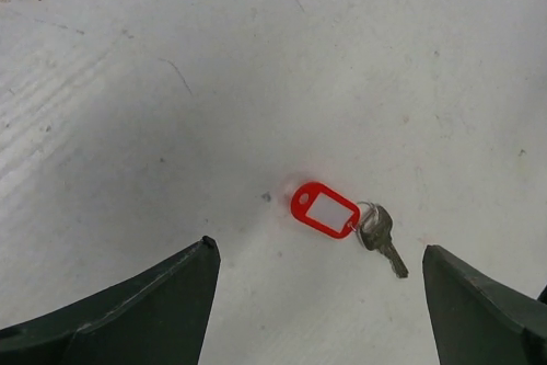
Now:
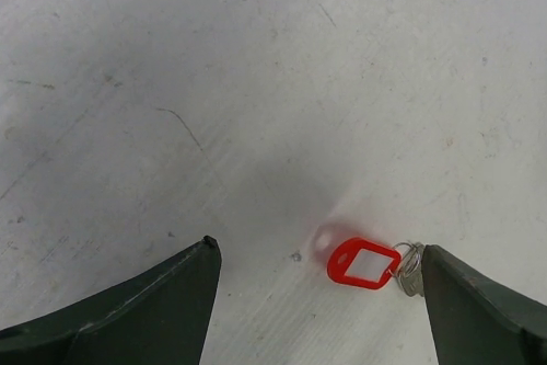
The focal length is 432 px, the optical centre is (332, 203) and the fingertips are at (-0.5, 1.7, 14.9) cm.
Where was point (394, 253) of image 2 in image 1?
[354, 207]
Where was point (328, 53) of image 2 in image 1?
[298, 32]
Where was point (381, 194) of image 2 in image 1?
[342, 155]
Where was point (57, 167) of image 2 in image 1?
[80, 92]
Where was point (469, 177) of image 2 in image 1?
[425, 152]
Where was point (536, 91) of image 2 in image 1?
[487, 86]
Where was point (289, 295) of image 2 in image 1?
[259, 233]
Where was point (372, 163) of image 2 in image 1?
[335, 127]
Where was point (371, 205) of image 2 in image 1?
[334, 163]
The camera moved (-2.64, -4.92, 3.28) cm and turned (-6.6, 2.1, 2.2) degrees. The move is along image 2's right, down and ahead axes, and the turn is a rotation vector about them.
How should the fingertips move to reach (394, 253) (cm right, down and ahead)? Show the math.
Same point in image 1: (354, 207)
Lens distortion: small
Corrected for the turn = (354, 207) rotated by (6.6, -2.1, -2.2) degrees = (337, 157)
Parallax in y = 157 - 253 = -96 px
Pixels from centre = 157 - 203 = -46 px
Depth = (focal length × move down - pixels from centre × move ahead) / parallax = (432 × (-4.92) - (-46) × 3.28) / (-96) = (-2125.44 - (-150.88)) / (-96) = -1974.56 / (-96) = 20.6 cm
Right of the camera = (x - centre x) × depth / focal length = (394 - 332) × 20.6 / 432 = 3.0 cm
Down from the camera = (y - centre y) × depth / focal length = (253 - 203) × 20.6 / 432 = 2.4 cm
Offset = (right, down, depth) - fingertips = (3.0, 2.4, 20.6) - (-0.5, 1.7, 14.9) = (3.5, 0.7, 5.7) cm
Between the fingers? no
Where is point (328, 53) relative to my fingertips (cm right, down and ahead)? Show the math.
Same point in image 1: (298, 32)
Lens distortion: small
Corrected for the turn = (298, 32) rotated by (6.6, -2.1, -2.2) degrees = (272, -28)
Parallax in y = -28 - 53 = -81 px
Pixels from centre = -28 - 203 = -231 px
Depth = (focal length × move down - pixels from centre × move ahead) / parallax = (432 × (-4.92) - (-231) × 3.28) / (-81) = (-2125.44 - (-757.68)) / (-81) = -1367.76 / (-81) = 16.9 cm
Right of the camera = (x - centre x) × depth / focal length = (328 - 332) × 16.9 / 432 = -0.2 cm
Down from the camera = (y - centre y) × depth / focal length = (53 - 203) × 16.9 / 432 = -5.9 cm
Offset = (right, down, depth) - fingertips = (-0.2, -5.9, 16.9) - (-0.5, 1.7, 14.9) = (0.3, -7.6, 2.0) cm
Between the fingers? no
